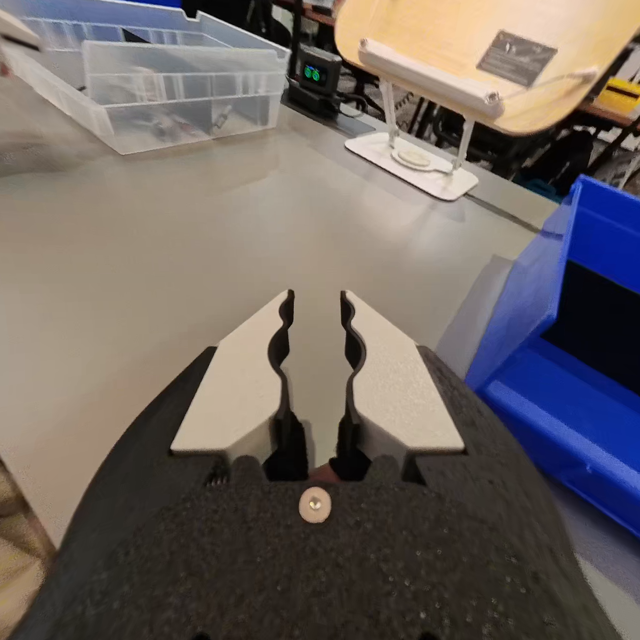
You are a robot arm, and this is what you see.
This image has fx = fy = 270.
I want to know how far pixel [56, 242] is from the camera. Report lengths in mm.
Maybe 227 mm.
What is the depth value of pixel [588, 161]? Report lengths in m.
I'd estimate 1.578 m.
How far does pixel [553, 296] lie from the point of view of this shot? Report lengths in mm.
137 mm or so.
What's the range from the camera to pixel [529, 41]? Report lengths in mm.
The depth is 301 mm.
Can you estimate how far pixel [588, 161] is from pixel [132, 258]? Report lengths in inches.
Around 93.2 in.
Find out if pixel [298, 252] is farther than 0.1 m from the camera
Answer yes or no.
yes
